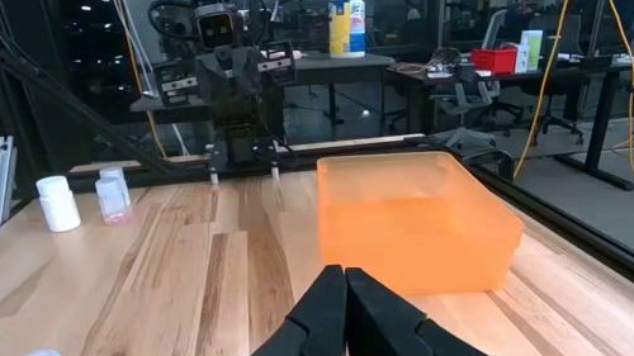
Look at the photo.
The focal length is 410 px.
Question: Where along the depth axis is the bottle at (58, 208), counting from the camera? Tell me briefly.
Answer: Roughly 56.2 cm from the viewpoint.

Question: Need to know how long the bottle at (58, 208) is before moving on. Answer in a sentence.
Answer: It comes to about 7.4 cm.

